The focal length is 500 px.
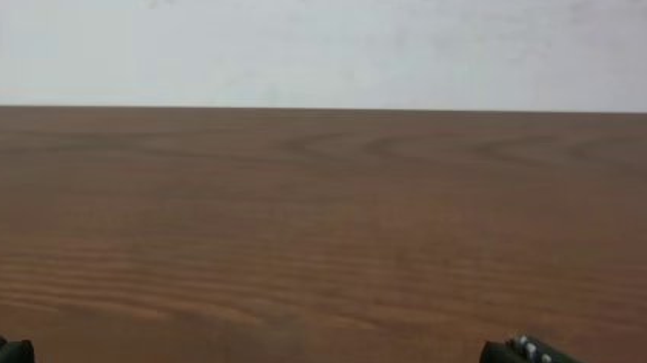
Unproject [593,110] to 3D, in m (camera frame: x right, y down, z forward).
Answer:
(0.314, -0.084, 0.630)

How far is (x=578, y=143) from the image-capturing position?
559mm

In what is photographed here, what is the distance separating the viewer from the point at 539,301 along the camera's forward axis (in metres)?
0.350

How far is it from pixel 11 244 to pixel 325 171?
0.929 feet

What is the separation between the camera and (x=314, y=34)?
0.576m

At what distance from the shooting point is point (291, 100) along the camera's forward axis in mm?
617

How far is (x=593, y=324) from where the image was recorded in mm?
336

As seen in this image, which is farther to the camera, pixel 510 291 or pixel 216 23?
pixel 216 23

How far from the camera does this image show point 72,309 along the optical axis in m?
0.317

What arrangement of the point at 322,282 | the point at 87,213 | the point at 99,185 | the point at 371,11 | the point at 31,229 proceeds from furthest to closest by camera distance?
the point at 371,11, the point at 99,185, the point at 87,213, the point at 31,229, the point at 322,282

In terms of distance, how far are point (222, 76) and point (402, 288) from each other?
0.363 meters

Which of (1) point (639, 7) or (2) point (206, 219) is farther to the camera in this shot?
(1) point (639, 7)

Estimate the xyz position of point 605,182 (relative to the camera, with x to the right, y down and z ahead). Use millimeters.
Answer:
(255, 1, 491)

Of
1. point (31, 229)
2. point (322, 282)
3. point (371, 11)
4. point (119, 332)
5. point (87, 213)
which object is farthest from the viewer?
point (371, 11)

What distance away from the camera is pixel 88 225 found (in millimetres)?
399

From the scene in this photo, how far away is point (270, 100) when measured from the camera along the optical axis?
0.616 m

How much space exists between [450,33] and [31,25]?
48.9 centimetres

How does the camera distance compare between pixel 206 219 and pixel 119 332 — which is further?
pixel 206 219

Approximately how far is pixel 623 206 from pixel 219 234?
342 millimetres

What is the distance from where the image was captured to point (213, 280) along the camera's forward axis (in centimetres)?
35.0

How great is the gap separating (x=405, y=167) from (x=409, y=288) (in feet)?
0.573

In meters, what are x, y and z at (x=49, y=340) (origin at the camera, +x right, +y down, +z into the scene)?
(-0.172, 0.101, 0.294)

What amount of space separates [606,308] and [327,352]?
7.39 inches
